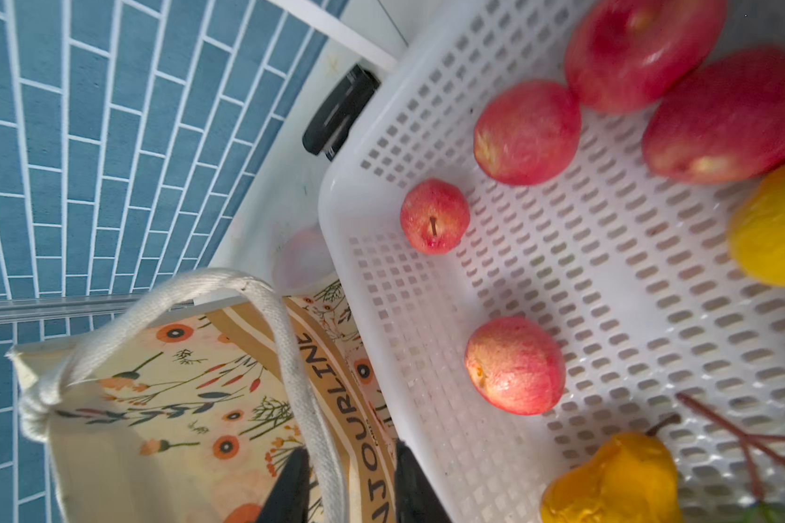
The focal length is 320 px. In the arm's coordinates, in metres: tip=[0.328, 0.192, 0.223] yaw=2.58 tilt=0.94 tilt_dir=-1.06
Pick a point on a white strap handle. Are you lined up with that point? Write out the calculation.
White strap handle: pixel (187, 285)
Spot straight below the gripper: (536, 357)
Error right in the image ≈ -0.130 m
Error up in the image ≈ 0.042 m
Image right, in the arm's axes = (cos(yaw), sin(yaw)) = (cos(2.58), sin(2.58)) = (-0.846, 0.533)
Image up, in the arm's axes = (-sin(yaw), cos(yaw)) = (-0.533, -0.846)
Move = error right · image right + error up · image up = -0.130 · (-0.846, 0.533) + 0.042 · (-0.533, -0.846) = (0.088, -0.105) m
Goal = tip + move = (0.328, 0.192) + (0.088, -0.105) = (0.416, 0.087) m
Distance to move = √(0.088² + (-0.105)²) = 0.137 m
Lined up (within 0.02 m)? 0.137 ≥ 0.02, so no
